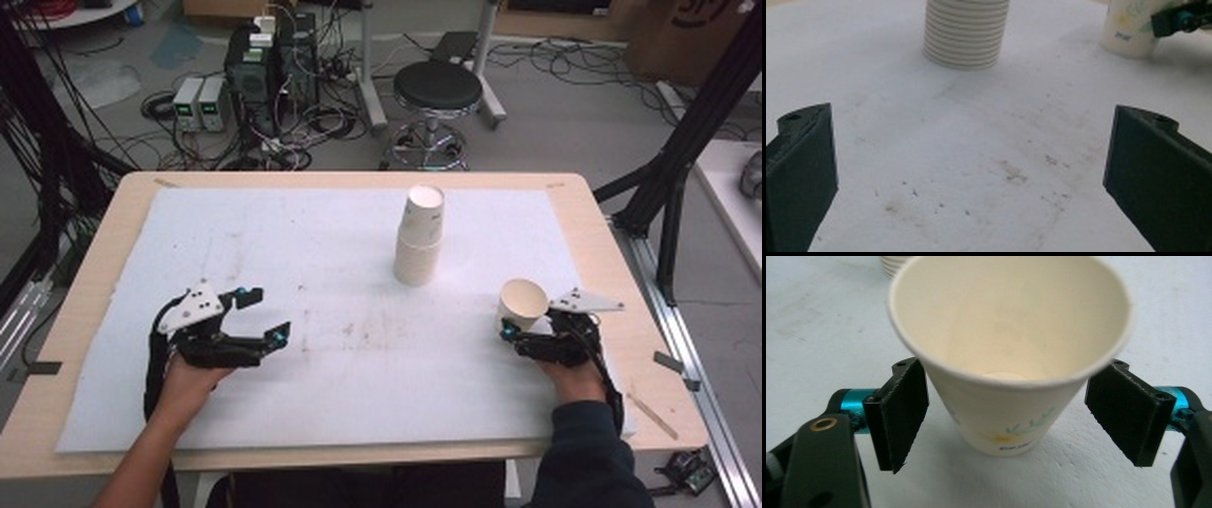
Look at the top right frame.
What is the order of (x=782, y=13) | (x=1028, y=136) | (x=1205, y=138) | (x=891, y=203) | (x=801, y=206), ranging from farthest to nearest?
(x=782, y=13), (x=1205, y=138), (x=1028, y=136), (x=891, y=203), (x=801, y=206)

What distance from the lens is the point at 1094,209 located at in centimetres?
22.0

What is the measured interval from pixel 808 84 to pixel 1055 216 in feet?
0.658

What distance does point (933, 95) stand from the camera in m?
0.290

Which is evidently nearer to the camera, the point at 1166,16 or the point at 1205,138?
the point at 1205,138

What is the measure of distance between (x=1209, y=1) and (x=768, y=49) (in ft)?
1.300

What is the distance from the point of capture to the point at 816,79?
28.1cm

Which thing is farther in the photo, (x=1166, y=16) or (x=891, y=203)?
(x=1166, y=16)

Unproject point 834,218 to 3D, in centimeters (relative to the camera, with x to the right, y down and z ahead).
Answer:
(-7.7, 4.6, 18.0)

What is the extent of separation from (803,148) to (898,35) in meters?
0.315

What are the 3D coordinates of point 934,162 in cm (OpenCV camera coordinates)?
(-3.3, 2.2, 22.7)

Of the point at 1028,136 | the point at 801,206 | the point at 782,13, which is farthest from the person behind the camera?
the point at 782,13

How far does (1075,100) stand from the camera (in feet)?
1.051

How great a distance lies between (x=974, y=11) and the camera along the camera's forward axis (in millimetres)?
304

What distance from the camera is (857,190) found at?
19.7 cm

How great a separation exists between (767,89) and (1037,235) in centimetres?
21.3

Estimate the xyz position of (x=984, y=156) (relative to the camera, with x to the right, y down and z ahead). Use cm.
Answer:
(-0.4, 2.0, 24.0)

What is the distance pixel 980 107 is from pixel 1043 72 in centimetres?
9.3

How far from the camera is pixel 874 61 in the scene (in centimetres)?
31.8

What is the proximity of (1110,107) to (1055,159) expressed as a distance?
3.78 inches

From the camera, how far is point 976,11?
30.4 cm

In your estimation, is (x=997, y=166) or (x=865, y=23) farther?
(x=865, y=23)

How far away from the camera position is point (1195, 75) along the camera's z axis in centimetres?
40.7
